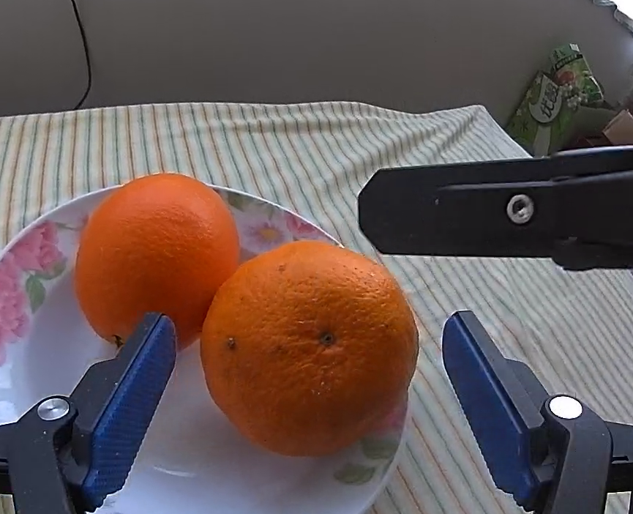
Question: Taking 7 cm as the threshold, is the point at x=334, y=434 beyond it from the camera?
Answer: yes

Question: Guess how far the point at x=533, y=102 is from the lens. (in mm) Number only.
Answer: 754

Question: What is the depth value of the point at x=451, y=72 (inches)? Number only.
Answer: 26.1

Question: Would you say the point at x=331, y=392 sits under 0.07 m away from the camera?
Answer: no

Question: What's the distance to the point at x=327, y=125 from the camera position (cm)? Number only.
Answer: 34.1

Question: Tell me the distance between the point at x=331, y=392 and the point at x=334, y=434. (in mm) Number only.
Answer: 17

